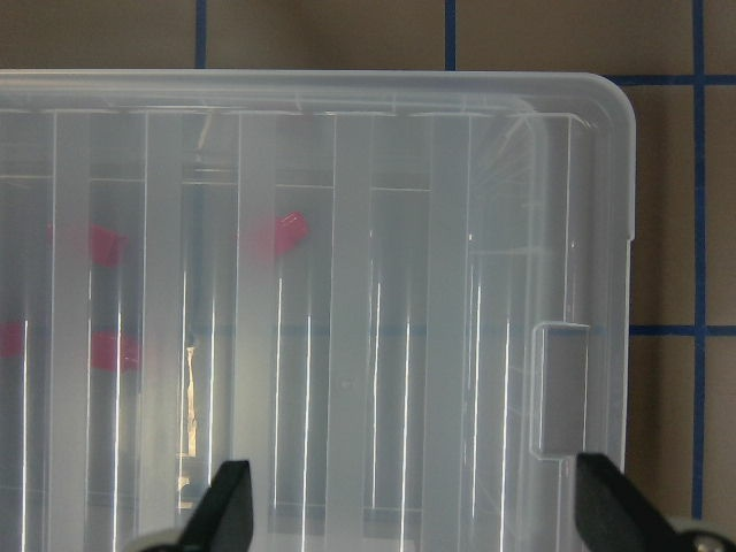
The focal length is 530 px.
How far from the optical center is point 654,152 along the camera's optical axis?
1.670 ft

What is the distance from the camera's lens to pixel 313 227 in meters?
0.504

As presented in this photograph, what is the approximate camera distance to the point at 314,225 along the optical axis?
1.655ft

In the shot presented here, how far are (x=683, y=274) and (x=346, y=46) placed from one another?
0.389m

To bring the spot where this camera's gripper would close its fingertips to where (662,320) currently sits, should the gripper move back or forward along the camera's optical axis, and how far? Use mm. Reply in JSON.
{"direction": "forward", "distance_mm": 349}

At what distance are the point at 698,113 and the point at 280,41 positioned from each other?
40.7cm

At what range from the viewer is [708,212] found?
508 millimetres

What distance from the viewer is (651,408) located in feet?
1.671

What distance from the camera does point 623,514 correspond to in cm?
11.6

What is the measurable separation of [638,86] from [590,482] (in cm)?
48.6

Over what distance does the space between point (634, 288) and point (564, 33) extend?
0.252 meters

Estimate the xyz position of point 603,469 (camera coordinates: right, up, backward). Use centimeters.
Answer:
(5.8, -4.8, -13.3)

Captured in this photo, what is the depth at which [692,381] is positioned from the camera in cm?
50.9

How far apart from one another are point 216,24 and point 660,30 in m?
0.427

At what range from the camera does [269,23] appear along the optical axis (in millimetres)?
518

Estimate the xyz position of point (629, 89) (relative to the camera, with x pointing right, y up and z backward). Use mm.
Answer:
(248, 179, -511)

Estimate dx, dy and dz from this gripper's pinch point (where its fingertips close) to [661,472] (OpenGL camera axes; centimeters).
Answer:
(26.7, -13.0, -34.9)

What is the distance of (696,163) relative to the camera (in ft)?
1.667

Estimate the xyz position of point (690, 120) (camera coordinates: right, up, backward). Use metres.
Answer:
(0.305, 0.149, -0.508)

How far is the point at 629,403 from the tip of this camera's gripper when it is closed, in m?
0.426

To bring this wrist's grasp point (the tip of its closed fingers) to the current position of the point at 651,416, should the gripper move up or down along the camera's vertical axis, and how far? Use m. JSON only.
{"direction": "down", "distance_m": 0.077}

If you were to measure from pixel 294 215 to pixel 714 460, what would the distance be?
18.25 inches
